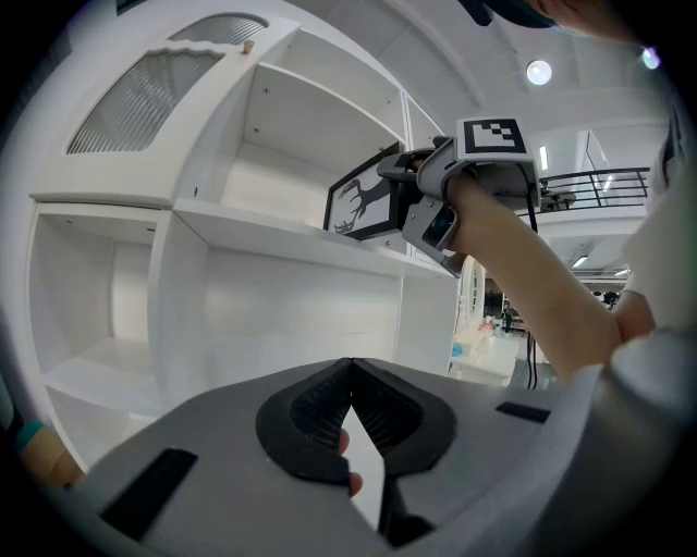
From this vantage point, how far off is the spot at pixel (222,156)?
23.7 cm
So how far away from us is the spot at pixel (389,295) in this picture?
65.6 cm
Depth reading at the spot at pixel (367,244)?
27.4 cm
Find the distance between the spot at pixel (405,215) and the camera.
19.7 cm
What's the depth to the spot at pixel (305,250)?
32.2 cm
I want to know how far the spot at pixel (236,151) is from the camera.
32.8 cm
